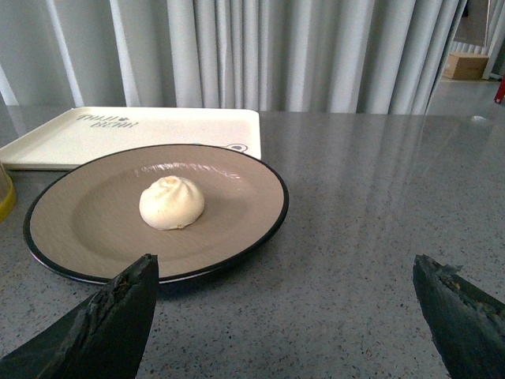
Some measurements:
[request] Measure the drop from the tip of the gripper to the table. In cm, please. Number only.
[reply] 12.6
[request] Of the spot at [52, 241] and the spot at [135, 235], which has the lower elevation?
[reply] spot at [135, 235]
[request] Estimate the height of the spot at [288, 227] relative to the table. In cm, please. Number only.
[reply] 0.0
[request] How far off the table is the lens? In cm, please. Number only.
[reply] 19.6
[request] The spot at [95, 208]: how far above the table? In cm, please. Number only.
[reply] 3.2
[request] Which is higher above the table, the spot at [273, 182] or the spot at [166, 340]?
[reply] spot at [273, 182]
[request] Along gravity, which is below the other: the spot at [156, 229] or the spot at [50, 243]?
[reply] spot at [156, 229]
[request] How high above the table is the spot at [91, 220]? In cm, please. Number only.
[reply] 3.1
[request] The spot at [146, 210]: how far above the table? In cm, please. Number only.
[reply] 4.3
